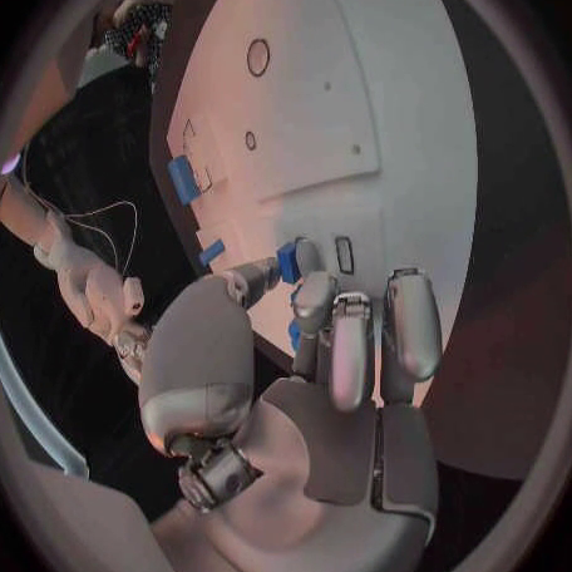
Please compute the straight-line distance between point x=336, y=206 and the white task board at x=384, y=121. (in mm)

approximately 51mm

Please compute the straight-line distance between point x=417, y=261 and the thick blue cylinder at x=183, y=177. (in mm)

approximately 281mm

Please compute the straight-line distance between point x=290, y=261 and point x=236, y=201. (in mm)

approximately 97mm

